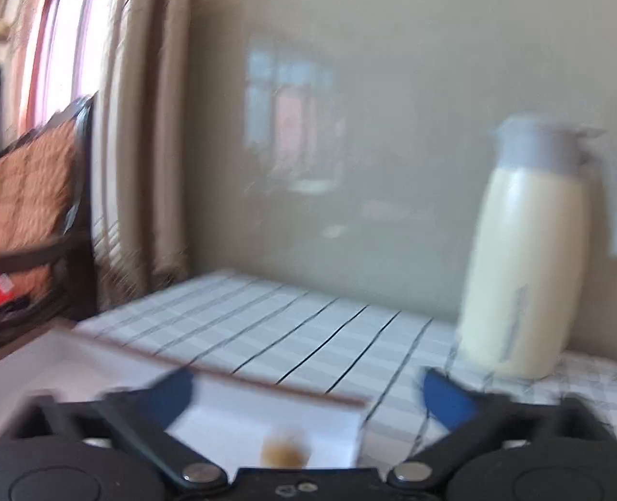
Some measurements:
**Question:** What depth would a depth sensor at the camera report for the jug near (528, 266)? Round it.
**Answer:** 30 cm

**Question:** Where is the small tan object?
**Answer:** It is in the white box or tray, near the gripper.

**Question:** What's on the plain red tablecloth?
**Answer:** The cloth is white with dark lines, not plain red.

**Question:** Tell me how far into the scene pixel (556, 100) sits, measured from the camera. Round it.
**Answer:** 36 cm

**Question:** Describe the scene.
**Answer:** A gripper with blue-tipped fingers faces a white box or tray with a small tan object in it. Behind it are a checked cloth and a pale jug against a glossy wall. On the left are curtains, a bright window and a dark wooden chair with an orange-brown back.

